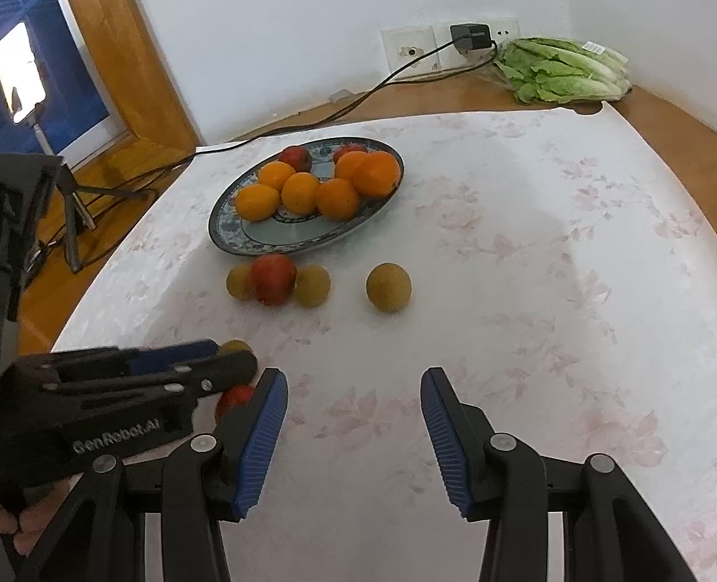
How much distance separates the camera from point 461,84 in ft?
1.454

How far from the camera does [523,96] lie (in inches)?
14.55

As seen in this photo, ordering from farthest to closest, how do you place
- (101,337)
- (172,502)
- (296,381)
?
(101,337), (296,381), (172,502)

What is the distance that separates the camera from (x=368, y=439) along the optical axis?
155 mm

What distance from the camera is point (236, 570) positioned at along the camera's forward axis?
120mm

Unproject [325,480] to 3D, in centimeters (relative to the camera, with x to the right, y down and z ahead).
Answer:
(-1.5, 8.9, 14.6)

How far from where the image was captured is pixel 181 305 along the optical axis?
249mm

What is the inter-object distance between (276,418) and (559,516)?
5.00 inches

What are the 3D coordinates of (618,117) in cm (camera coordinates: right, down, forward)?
(30.3, -20.0, 28.2)

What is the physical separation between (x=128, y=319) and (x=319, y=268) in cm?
18.7

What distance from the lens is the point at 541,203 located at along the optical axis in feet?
0.759

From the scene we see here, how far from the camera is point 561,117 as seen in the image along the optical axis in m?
0.315

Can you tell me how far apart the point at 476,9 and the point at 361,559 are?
70.1 cm

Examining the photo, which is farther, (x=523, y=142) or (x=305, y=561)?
(x=523, y=142)

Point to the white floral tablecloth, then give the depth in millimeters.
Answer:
(554, 303), 177 millimeters

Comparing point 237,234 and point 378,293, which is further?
point 237,234

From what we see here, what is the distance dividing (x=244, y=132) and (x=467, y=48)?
1.259 feet

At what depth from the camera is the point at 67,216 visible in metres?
0.359
